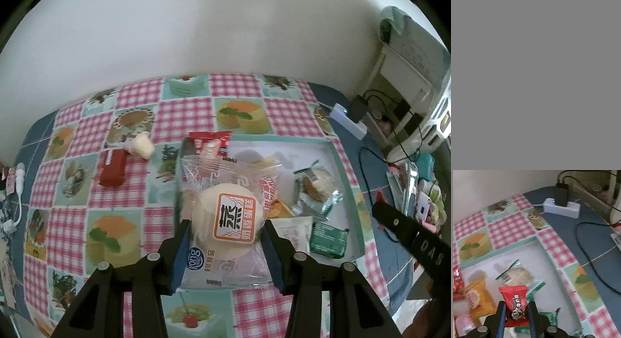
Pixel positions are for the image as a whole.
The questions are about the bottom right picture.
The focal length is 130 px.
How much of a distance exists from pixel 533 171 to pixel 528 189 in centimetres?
8.7

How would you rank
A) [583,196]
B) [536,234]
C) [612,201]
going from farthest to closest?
[583,196]
[612,201]
[536,234]

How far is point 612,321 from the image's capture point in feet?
0.674

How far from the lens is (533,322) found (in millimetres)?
79

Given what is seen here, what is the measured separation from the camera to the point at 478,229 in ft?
1.299

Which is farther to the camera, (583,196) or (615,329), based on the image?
(583,196)

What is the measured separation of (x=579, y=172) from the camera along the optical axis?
1.596 feet

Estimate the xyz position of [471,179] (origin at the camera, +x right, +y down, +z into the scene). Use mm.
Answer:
(-222, -285, 368)

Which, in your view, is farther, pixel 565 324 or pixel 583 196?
pixel 583 196

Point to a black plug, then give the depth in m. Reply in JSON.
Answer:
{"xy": [562, 203], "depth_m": 0.370}

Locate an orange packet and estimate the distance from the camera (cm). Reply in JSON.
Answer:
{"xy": [477, 295], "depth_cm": 21.6}

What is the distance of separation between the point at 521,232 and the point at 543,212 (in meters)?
0.113

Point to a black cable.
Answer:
(593,267)

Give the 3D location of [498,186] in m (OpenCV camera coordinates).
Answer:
(-0.136, -0.269, 0.435)

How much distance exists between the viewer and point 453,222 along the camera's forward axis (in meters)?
0.434

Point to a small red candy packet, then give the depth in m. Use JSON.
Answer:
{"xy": [516, 307], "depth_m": 0.108}

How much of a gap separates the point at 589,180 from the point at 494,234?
52.2 centimetres

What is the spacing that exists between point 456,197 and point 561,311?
50.2cm

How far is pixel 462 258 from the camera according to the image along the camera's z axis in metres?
0.340

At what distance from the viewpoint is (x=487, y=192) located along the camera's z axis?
43.1 centimetres

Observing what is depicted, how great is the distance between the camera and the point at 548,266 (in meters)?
0.287
